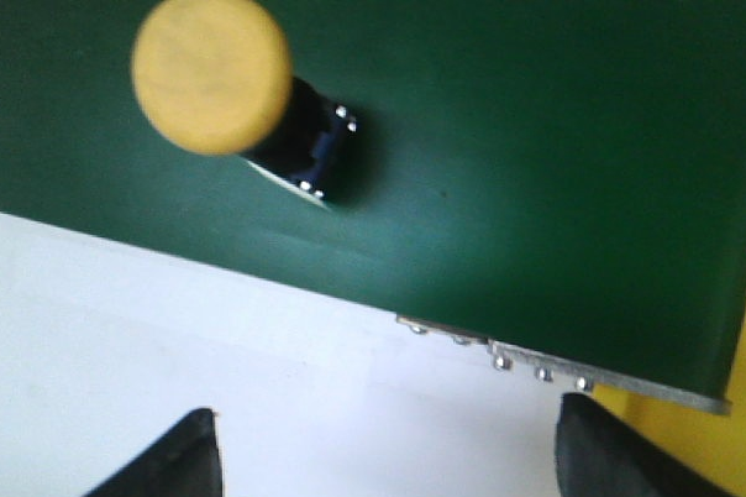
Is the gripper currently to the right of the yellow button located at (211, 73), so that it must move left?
yes
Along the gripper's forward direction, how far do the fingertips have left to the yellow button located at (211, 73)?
0.047 m
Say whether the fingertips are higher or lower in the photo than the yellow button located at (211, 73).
lower
